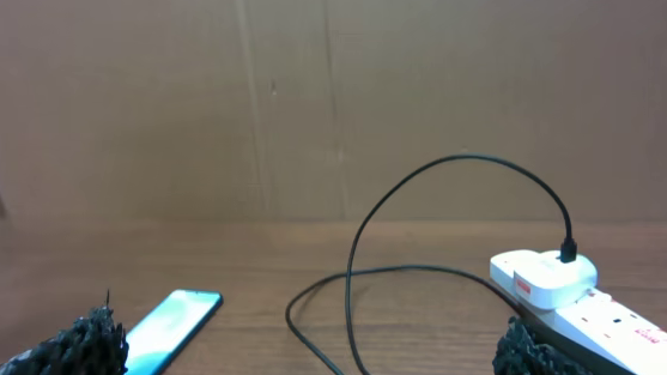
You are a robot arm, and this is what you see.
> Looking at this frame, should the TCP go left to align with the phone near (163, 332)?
Yes.
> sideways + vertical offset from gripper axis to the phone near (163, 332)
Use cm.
17.5 cm to the left / 24.4 cm down.
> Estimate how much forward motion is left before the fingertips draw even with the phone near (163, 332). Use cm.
About 25.1 cm.
